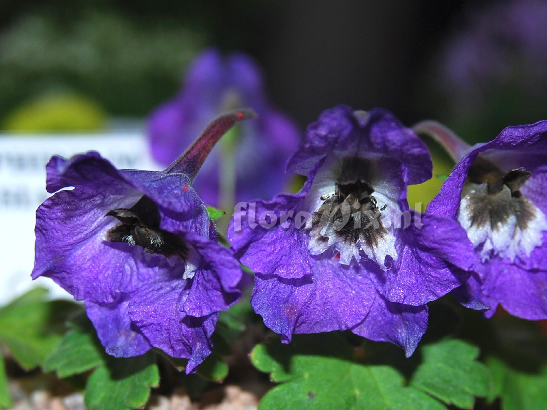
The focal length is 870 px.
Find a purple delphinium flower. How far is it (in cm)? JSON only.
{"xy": [139, 251], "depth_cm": 11.2}
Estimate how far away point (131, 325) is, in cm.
10.9
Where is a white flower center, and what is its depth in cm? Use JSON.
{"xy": [352, 214], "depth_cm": 11.0}
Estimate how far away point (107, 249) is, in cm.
11.1
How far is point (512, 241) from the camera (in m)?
0.114
